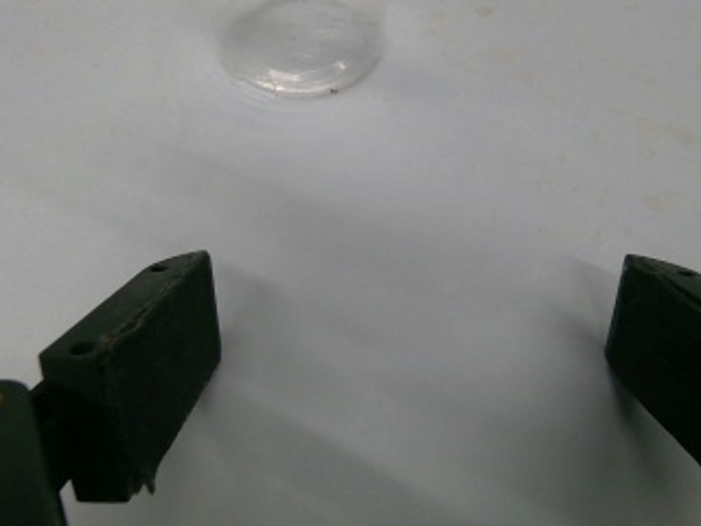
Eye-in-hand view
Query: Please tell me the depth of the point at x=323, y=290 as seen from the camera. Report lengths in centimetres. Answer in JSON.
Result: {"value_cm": 10.7}
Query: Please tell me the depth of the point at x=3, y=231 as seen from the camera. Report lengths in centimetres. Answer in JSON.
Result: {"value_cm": 11.6}
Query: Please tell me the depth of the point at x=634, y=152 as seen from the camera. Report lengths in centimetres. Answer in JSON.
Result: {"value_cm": 12.2}
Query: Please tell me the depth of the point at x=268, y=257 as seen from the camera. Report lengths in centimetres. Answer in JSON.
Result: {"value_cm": 11.1}
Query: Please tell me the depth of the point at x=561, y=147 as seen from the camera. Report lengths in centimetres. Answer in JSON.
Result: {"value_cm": 12.3}
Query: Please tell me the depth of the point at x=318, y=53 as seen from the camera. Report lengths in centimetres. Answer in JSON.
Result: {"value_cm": 14.1}
